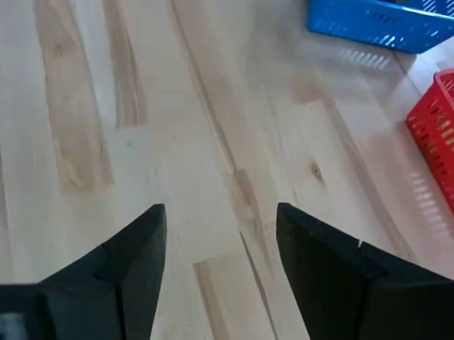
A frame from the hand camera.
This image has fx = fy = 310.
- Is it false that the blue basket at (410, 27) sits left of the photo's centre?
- yes
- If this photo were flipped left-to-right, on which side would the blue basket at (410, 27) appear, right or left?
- left
